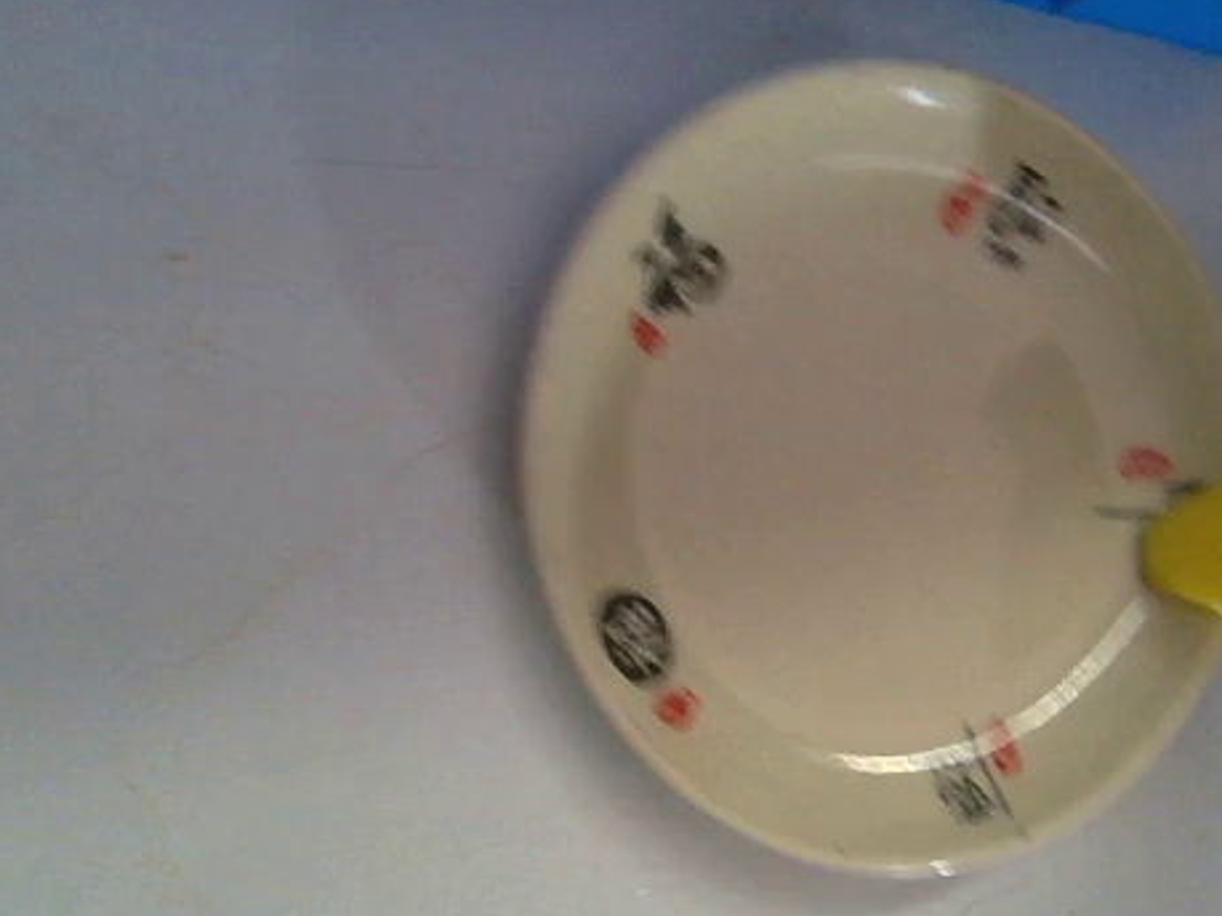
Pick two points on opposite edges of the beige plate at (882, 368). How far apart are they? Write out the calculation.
True span ≈ 16.2 cm
Edges: (830, 864), (932, 66)
Apparent span = sqrt((932 - 830)^2 + (864 - 66)^2) = 804 px
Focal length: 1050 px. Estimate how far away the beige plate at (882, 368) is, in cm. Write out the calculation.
Distance = focal length * true span / apparent span = 1050 * 16.2 / 804 = 21.2 cm
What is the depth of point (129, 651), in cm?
15.1
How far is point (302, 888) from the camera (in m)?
0.16
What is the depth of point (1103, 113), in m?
0.26
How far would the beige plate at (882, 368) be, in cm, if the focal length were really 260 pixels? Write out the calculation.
Distance = focal length * true span / apparent span = 260 * 16.2 / 804 = 5.2 cm
